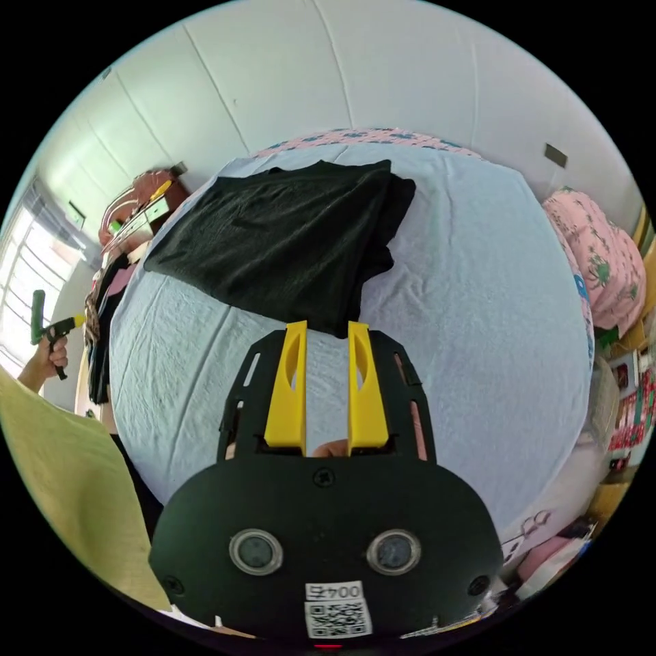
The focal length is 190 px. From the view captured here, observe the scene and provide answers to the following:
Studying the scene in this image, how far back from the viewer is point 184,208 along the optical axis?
1.849ft

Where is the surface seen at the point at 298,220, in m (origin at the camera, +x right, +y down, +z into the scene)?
(-0.059, -0.212, 0.322)

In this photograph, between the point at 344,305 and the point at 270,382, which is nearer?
the point at 270,382

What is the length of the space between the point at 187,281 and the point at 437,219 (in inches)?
21.68

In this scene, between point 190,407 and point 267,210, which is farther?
point 267,210

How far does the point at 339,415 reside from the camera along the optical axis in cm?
22.0

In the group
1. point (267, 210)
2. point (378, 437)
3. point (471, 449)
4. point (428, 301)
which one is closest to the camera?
point (378, 437)

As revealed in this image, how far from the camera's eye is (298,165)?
498 millimetres

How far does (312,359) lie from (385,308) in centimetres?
12.2

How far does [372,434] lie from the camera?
0.061m

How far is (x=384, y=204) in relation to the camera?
0.992 feet

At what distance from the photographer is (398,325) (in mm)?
243

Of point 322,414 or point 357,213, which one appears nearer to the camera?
point 322,414

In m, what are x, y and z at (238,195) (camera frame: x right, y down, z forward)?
(-0.277, -0.418, 0.452)

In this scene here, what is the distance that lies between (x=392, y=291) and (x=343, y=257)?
0.086m

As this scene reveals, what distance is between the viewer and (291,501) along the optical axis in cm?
3.9

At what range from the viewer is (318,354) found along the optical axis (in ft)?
0.824

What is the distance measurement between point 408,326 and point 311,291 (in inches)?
5.53

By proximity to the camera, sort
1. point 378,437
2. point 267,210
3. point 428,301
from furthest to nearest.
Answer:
1. point 267,210
2. point 428,301
3. point 378,437

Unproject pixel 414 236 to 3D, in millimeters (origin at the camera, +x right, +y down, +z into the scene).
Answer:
(150, -169, 291)

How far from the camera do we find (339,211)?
0.969ft

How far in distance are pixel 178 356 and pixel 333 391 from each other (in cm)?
31.5
